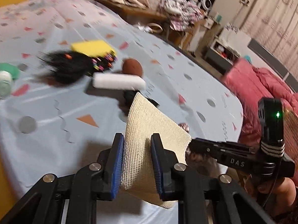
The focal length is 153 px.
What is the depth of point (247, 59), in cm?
211.0
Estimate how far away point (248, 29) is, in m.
2.019
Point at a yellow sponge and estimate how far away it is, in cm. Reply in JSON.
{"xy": [92, 46], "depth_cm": 35.0}
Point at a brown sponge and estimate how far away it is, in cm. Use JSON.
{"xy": [132, 66], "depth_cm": 32.9}
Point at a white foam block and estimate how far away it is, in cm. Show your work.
Position in the image: (119, 82)
Opposite edges: (92, 79), (146, 84)
Size in pixels = √((146 - 92)² + (84 - 79)²) = 54 px
Actual size ≈ 10.2 cm
Depth = focal length × actual size / size in pixels = 153 × 10.2 / 54 = 28.9 cm
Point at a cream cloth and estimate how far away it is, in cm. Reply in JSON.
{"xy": [141, 138], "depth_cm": 12.4}
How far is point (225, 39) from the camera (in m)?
2.349
